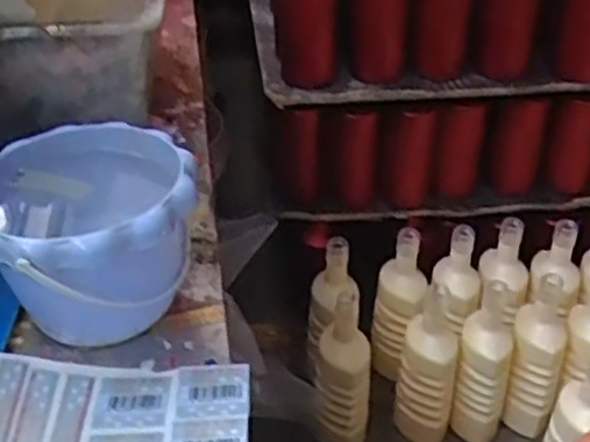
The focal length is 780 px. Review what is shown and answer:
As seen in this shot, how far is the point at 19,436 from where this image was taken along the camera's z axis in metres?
0.485

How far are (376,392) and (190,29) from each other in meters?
0.641

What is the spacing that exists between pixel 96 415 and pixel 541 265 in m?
0.898

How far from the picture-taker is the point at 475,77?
1160mm

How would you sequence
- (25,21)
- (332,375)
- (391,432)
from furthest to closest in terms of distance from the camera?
(391,432) → (332,375) → (25,21)

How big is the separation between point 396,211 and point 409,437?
0.359 metres

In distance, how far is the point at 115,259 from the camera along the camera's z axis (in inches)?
18.95

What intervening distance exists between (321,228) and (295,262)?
4.13 inches

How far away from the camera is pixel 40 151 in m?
0.569

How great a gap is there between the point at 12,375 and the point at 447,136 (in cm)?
89.9

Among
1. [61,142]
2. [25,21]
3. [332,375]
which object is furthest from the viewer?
[332,375]

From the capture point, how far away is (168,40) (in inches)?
39.28

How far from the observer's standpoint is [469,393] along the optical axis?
1.113 metres

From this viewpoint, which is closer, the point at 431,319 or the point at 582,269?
the point at 431,319

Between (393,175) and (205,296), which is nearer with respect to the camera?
(205,296)

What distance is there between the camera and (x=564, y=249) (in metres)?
1.207

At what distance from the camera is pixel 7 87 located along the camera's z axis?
73.5 centimetres

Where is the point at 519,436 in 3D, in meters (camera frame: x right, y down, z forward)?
(0.341, 0.328, 1.184)

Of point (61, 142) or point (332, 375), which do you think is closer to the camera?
point (61, 142)

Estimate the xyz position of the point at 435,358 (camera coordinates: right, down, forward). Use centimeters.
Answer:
(19.0, 18.6, 105.0)

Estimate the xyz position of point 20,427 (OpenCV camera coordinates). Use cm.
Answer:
(-17.3, 13.0, 49.0)

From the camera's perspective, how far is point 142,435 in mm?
488

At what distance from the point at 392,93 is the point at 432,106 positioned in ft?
0.358
